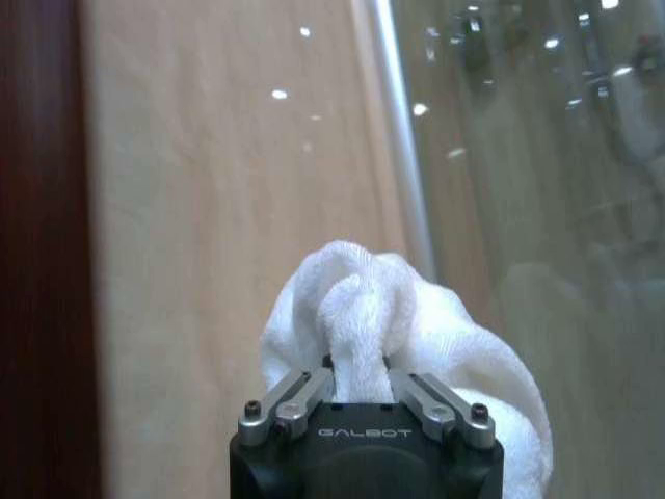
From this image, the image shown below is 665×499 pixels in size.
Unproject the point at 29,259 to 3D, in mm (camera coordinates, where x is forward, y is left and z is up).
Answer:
(194, 173, -2)

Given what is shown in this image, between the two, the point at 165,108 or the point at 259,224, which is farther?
the point at 259,224

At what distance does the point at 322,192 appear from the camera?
1.505ft

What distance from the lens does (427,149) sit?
62.5cm

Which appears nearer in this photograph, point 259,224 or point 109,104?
point 109,104

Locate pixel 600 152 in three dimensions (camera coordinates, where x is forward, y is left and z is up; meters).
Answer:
(0.499, -0.391, 0.112)

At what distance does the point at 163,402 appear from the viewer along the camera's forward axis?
257 millimetres

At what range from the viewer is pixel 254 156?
1.226ft

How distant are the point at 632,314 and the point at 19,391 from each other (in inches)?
25.35

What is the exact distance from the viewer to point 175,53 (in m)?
0.318

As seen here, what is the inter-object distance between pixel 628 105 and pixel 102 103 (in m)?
0.642

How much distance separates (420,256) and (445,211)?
0.073 m

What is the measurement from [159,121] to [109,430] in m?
0.187

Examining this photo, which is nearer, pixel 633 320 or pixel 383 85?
pixel 633 320

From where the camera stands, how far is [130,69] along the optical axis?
28.2 cm

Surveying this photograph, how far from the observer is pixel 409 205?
0.621 metres

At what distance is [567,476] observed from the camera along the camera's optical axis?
0.492m
